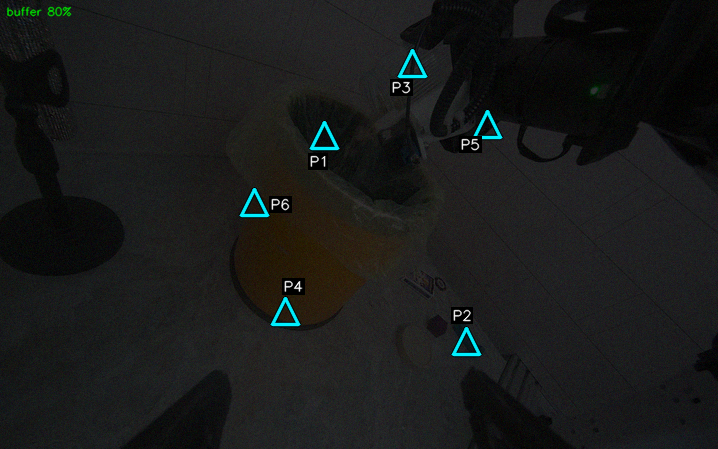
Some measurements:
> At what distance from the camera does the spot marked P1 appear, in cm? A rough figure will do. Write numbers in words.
thirty-nine centimetres
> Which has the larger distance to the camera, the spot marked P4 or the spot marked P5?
the spot marked P4
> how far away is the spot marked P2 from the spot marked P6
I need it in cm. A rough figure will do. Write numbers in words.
fifty-six centimetres
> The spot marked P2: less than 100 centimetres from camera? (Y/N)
Y
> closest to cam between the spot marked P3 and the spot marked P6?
the spot marked P3
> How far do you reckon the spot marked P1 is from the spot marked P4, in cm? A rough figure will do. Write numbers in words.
twenty-six centimetres
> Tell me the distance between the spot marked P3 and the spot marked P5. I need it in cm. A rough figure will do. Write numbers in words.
eleven centimetres
